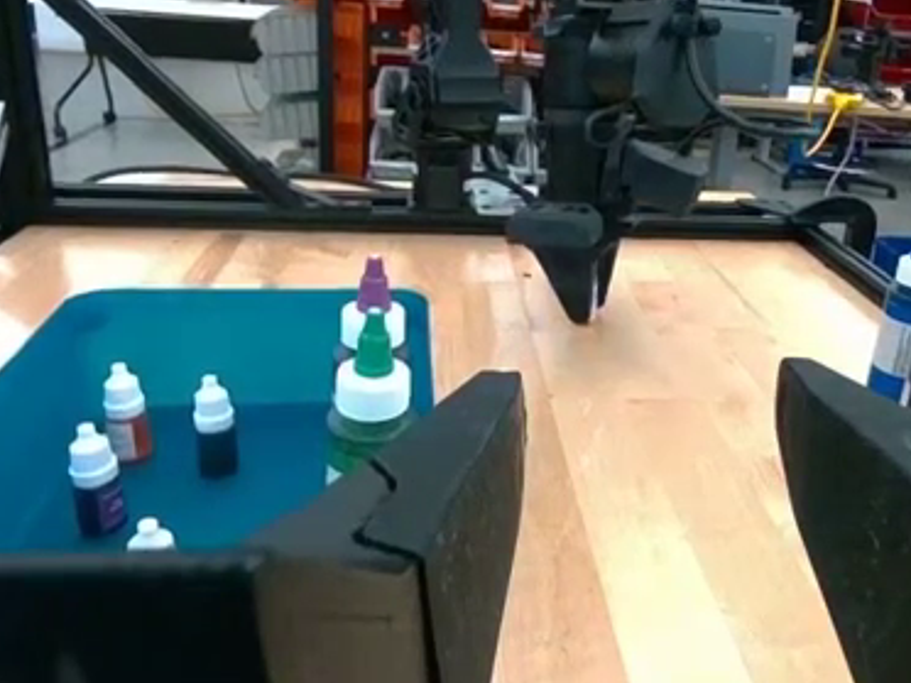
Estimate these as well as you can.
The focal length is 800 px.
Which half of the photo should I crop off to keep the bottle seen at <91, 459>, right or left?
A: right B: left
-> A
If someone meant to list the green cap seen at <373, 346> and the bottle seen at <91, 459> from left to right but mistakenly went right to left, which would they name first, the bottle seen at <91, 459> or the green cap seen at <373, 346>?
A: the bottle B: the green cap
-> B
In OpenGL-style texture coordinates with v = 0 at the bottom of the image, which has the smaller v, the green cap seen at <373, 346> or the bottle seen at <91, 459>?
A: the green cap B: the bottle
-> B
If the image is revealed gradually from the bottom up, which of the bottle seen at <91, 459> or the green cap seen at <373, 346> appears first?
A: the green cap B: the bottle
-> B
